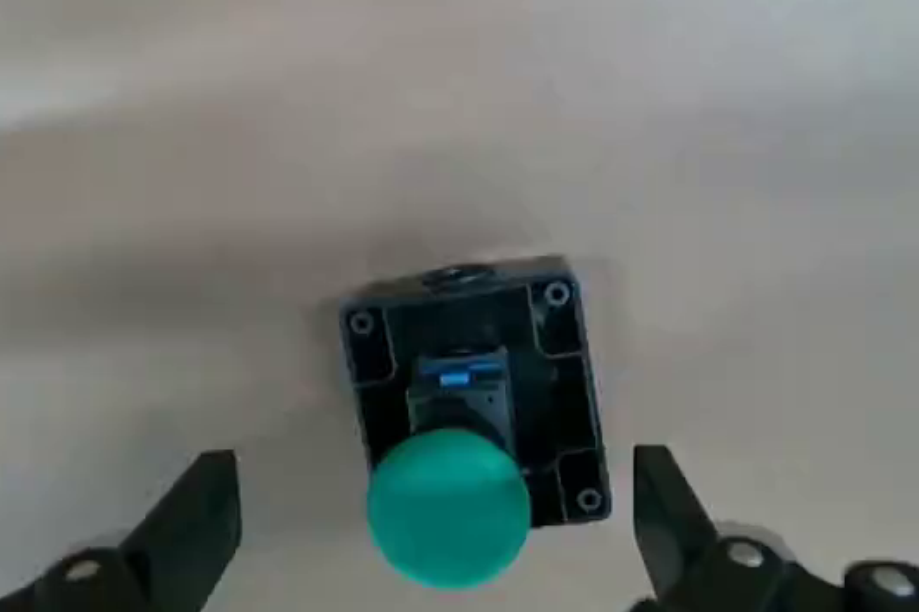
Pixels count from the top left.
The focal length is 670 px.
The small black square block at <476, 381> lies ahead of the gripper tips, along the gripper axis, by 3.7 centimetres.
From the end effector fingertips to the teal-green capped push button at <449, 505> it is 1.7 centimetres.
